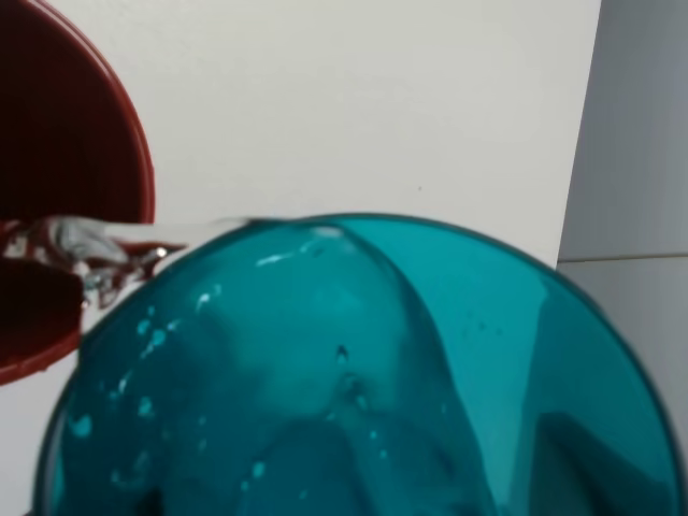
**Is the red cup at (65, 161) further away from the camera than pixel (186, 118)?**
No.

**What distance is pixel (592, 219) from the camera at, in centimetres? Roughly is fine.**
59 centimetres.

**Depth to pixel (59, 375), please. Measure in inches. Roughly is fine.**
8 inches.

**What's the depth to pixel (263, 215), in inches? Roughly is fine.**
11 inches.

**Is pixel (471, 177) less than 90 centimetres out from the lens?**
Yes.

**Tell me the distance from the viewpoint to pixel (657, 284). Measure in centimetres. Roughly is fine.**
55 centimetres.

